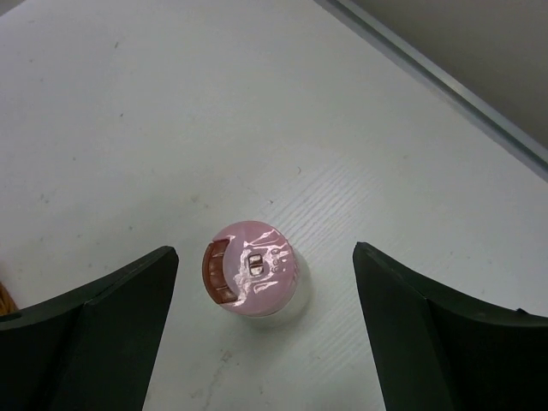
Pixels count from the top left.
> The pink-capped jar: nearer than 41 mm to the end effector's fingertips?
A. No
B. Yes
B.
